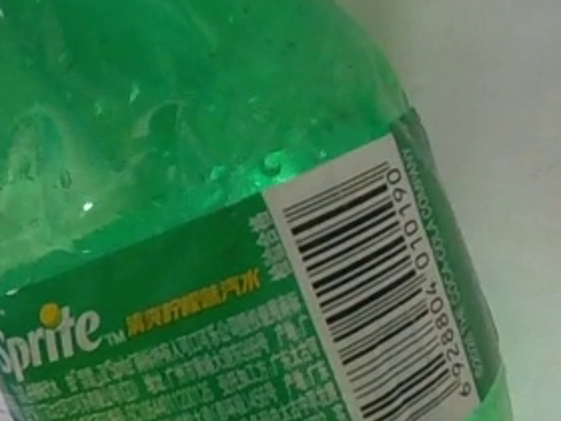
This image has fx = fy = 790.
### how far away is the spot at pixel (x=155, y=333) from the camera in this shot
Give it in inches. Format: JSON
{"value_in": 3.0}

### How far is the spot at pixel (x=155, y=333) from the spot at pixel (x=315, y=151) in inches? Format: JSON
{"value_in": 0.9}

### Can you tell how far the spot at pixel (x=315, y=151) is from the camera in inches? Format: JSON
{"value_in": 3.1}

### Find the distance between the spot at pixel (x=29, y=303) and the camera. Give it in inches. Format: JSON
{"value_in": 3.1}

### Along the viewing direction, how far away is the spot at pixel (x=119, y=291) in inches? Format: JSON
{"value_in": 3.0}

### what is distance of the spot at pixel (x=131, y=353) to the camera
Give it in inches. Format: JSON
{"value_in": 3.0}

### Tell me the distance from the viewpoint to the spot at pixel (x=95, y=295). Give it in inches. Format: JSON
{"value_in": 3.0}

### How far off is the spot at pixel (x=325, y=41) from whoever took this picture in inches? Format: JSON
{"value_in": 3.4}

